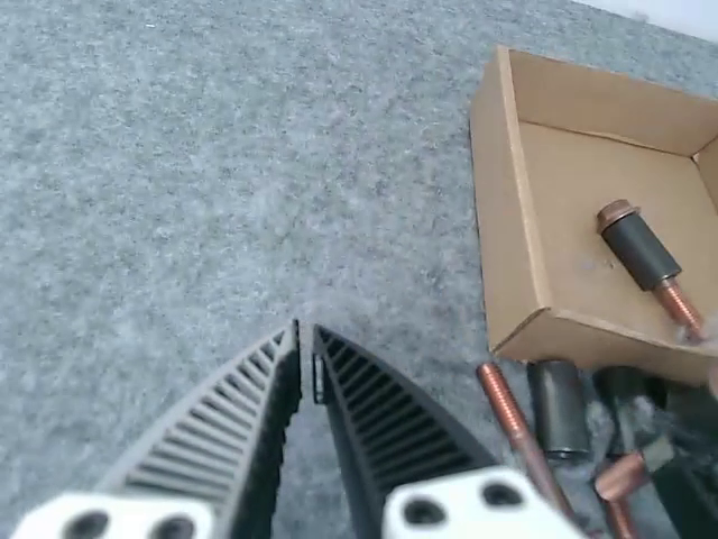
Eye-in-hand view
Which is nearer to us in this shot, the spot at (x=394, y=444) or the spot at (x=656, y=328)? spot at (x=394, y=444)
Depth to the spot at (x=195, y=176), please. Give it in cm. Just the number. 22.5
What's the camera's distance to the spot at (x=686, y=210)? Give it in cm. Just the number. 30.3
Depth-wise, how much farther is the spot at (x=647, y=168) than the spot at (x=251, y=357)? Give it in cm. Just the number. 20.1
how far the spot at (x=686, y=210) from the spot at (x=656, y=328)
Give it in cm. Just the number. 10.0
Find the distance between the spot at (x=150, y=476) and the camera. Give it in cm. Just the number. 8.3
How far apart, point to point, are the spot at (x=647, y=168) and the spot at (x=150, y=476)? Give it in cm. Just the number. 33.3
